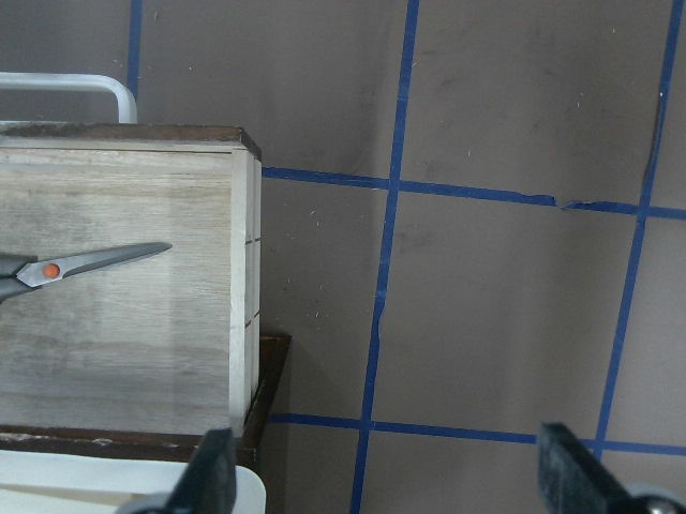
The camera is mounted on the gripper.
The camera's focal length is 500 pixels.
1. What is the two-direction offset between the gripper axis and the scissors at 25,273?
The in-plane displacement from the gripper axis to the scissors at 25,273 amounts to 234 mm left and 28 mm up.
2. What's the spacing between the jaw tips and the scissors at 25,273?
Right now, the scissors at 25,273 are 298 mm from the gripper tips.
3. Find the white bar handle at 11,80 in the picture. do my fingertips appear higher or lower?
In the picture, the fingertips appear lower than the white bar handle at 11,80.
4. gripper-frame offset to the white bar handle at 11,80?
The displacement from the fingertips to the white bar handle at 11,80 in the end-effector frame is 217 mm left, 151 mm up and 155 mm forward.
